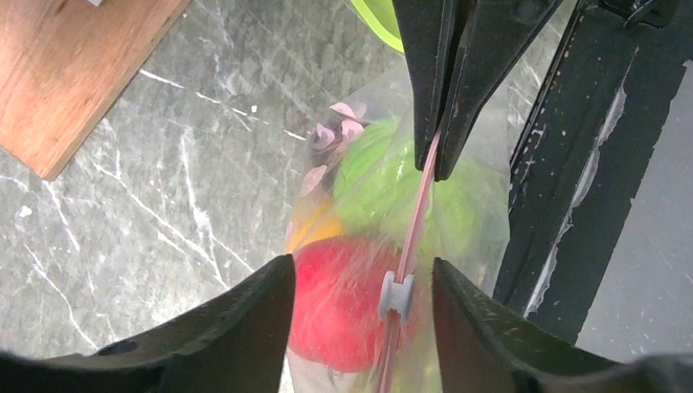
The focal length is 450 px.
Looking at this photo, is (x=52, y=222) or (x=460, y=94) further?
(x=52, y=222)

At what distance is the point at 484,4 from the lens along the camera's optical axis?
0.340 ft

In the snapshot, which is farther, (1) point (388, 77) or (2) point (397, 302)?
(1) point (388, 77)

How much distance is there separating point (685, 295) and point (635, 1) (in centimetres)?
28.6

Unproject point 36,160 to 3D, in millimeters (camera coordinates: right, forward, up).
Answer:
(-309, 475, 35)

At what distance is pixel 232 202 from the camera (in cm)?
46.4

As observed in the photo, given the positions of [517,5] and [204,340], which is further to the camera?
[517,5]

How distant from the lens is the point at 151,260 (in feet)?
1.541

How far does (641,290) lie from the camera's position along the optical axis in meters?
0.408

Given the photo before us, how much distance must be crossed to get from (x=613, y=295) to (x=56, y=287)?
55.8cm

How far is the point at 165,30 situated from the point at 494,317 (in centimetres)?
48.3

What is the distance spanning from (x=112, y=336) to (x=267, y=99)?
0.287 metres

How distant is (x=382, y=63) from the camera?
455 mm

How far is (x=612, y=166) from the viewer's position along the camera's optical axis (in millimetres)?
418

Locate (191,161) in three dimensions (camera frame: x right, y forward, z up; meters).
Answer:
(-0.156, 0.471, 0.034)

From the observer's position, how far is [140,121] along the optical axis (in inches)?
18.91

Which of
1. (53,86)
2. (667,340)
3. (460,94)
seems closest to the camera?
(460,94)

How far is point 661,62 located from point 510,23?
16.58 inches

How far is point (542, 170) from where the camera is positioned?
1.401ft

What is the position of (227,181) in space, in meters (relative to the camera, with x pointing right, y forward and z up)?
(-0.118, 0.466, 0.014)

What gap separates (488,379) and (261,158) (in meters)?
0.413

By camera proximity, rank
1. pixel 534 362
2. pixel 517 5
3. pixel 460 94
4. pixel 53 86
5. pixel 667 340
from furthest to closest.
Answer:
1. pixel 53 86
2. pixel 667 340
3. pixel 460 94
4. pixel 517 5
5. pixel 534 362

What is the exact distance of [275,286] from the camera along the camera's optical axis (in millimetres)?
121
